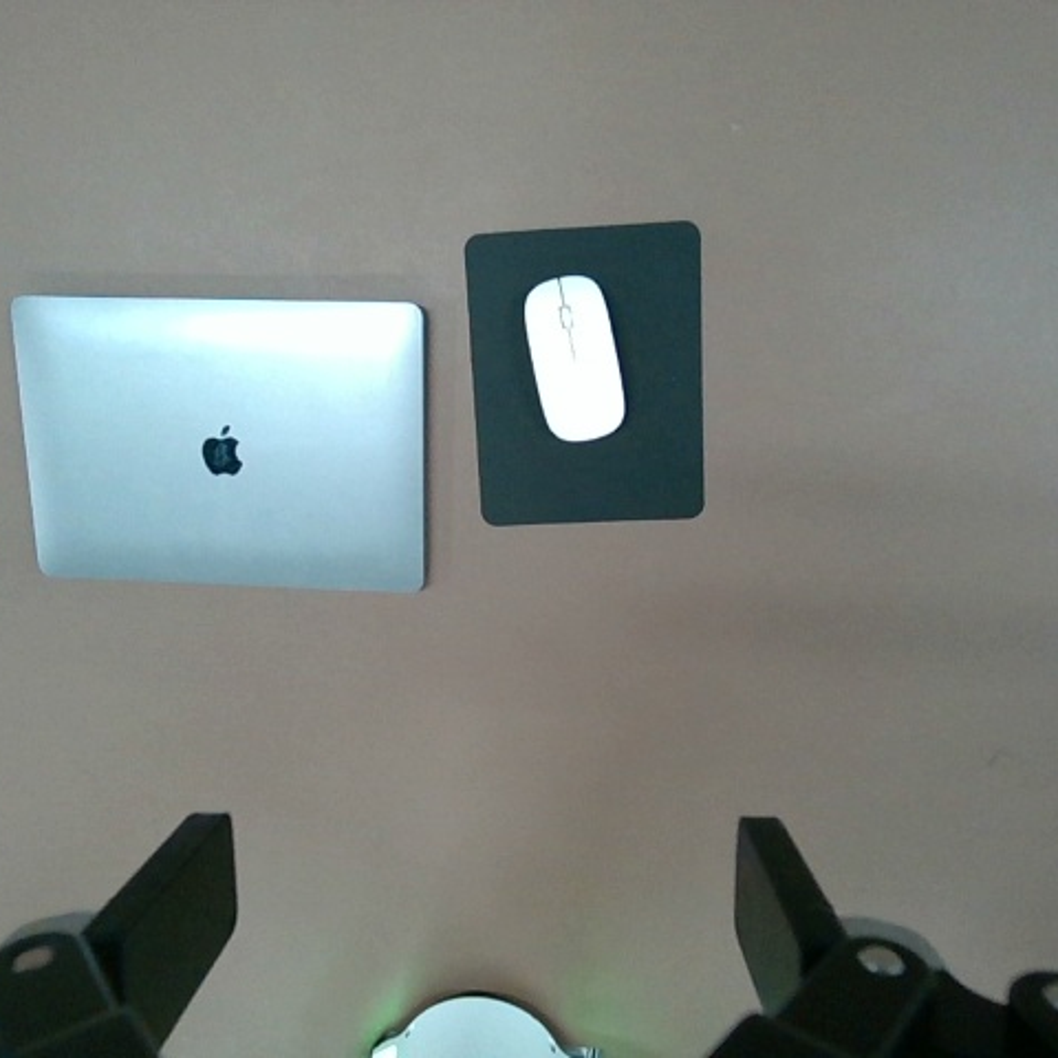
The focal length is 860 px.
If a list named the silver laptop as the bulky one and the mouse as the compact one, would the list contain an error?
no
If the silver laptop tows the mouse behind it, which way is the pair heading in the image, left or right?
left
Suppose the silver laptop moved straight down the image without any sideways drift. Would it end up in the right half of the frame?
no
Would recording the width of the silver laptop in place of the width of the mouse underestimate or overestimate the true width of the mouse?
overestimate
